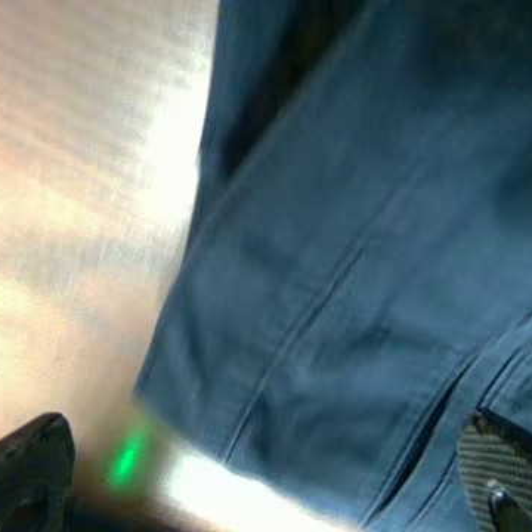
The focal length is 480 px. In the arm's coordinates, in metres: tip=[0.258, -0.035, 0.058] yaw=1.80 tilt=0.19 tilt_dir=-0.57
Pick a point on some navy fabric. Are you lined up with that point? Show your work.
Navy fabric: pixel (461, 253)
Spot straight below the gripper: (295, 248)
Error right in the image ~ 0.051 m
Error up in the image ~ 0.003 m
Image right, in the arm's axes = (cos(yaw), sin(yaw)) = (cos(1.80), sin(1.80)) = (-0.227, 0.974)
Image up, in the arm's axes = (-sin(yaw), cos(yaw)) = (-0.974, -0.227)
Move = error right * image right + error up * image up = 0.051 * (-0.227, 0.974) + 0.003 * (-0.974, -0.227) = (-0.014, 0.049) m
New position = tip + move = (0.258, -0.035) + (-0.014, 0.049) = (0.244, 0.014) m
Length of the move = sqrt((-0.014)**2 + 0.049**2) = 0.051 m
Lined up (within 0.02 m)? 0.051 >= 0.02, so no
